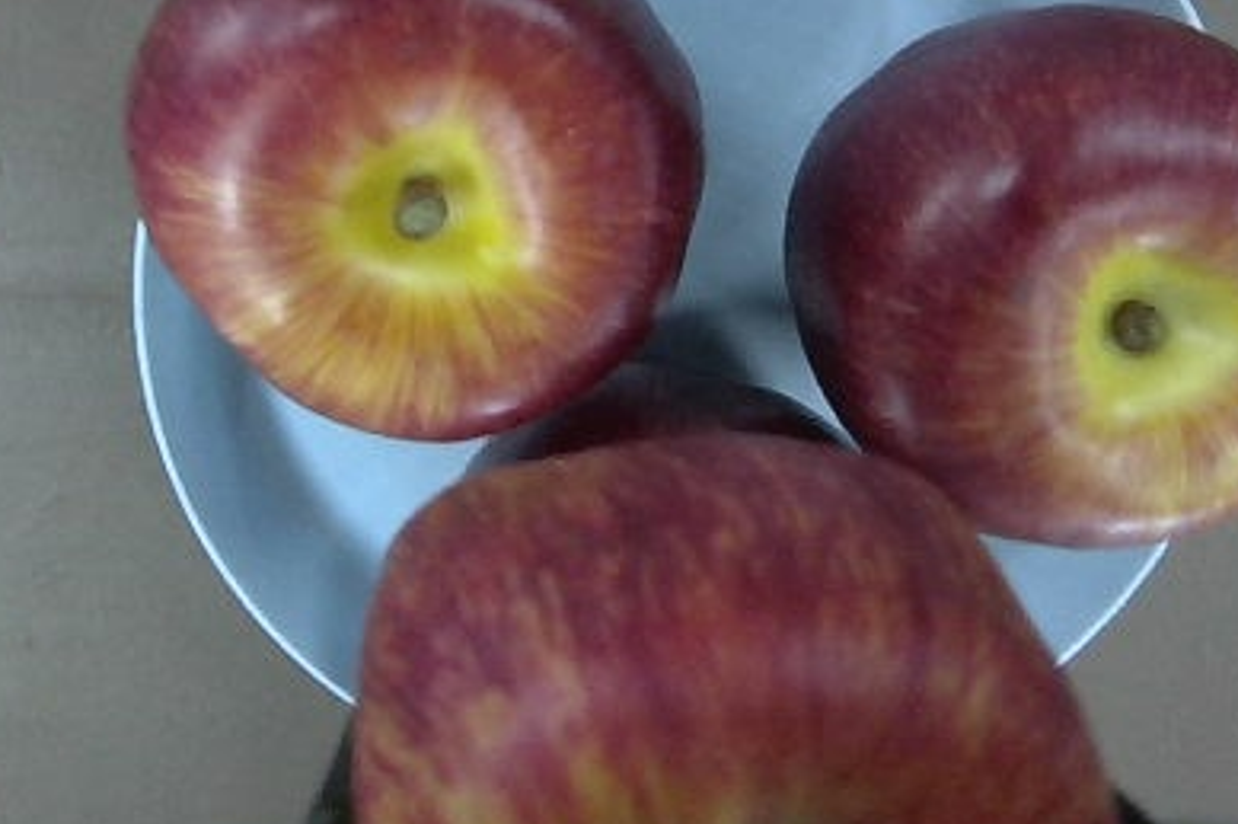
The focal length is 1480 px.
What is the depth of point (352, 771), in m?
0.119
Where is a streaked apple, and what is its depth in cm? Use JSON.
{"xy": [1083, 241], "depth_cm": 19.0}
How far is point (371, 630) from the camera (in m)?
0.125
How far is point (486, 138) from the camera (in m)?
0.184
